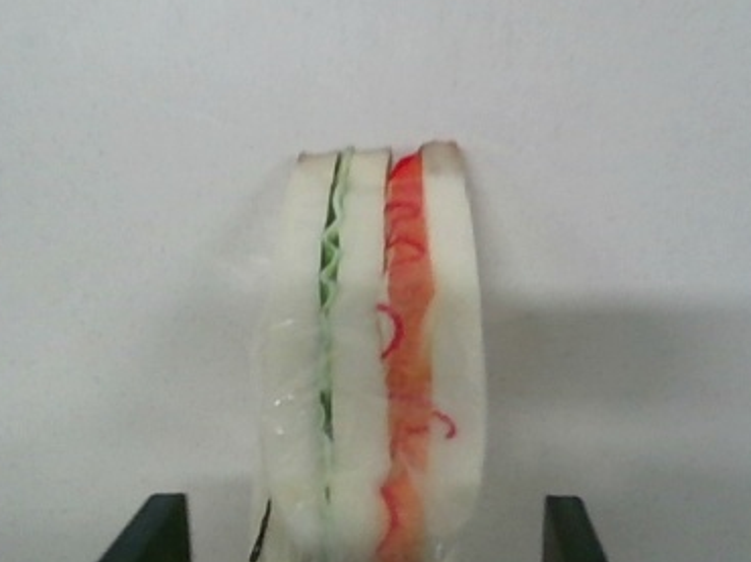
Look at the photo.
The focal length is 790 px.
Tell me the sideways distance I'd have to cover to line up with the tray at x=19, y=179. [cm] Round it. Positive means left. 10
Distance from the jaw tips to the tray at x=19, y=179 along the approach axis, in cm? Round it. 7
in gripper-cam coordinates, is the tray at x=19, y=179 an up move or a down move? up
